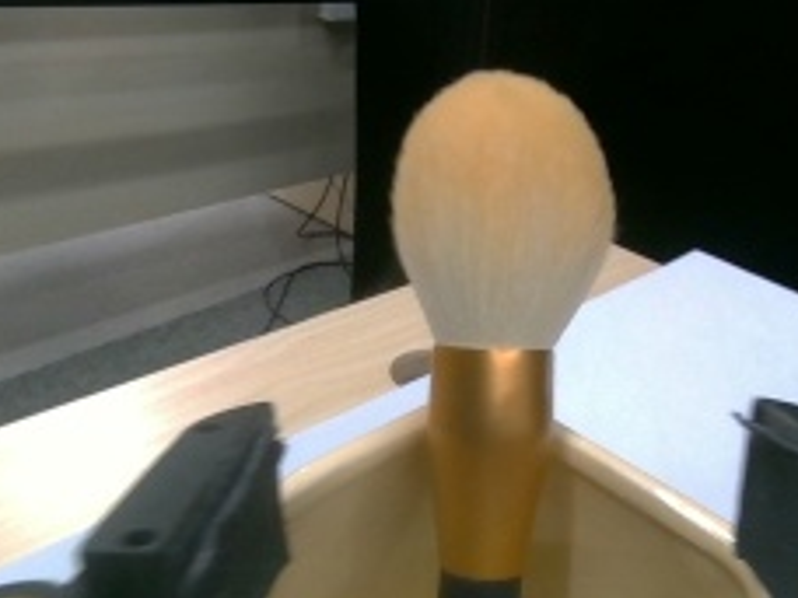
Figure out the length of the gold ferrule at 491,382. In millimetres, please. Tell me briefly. I'd guess 43 mm.
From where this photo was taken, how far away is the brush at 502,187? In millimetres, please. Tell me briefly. It's 130 mm away.
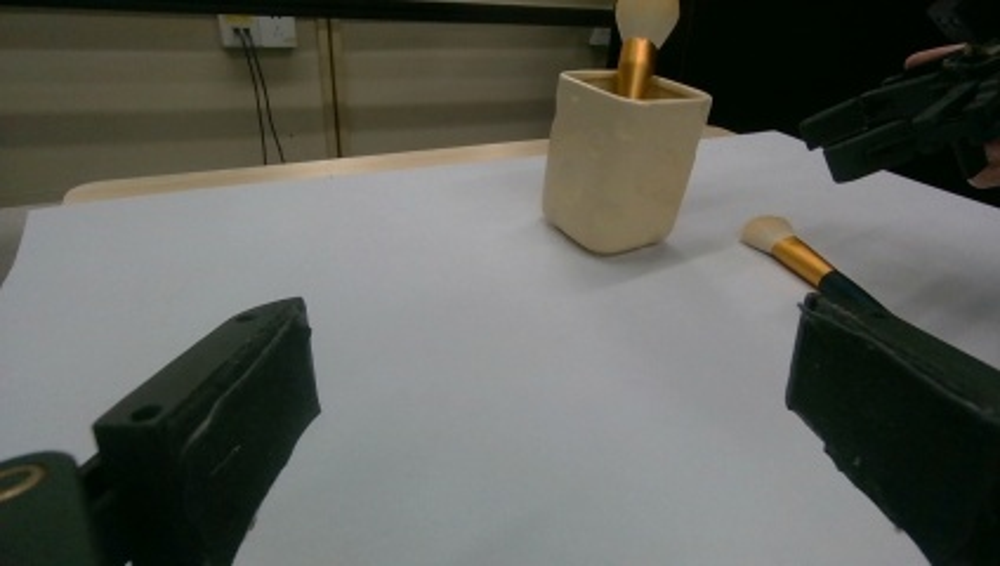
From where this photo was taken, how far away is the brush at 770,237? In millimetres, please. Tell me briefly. It's 383 mm away.
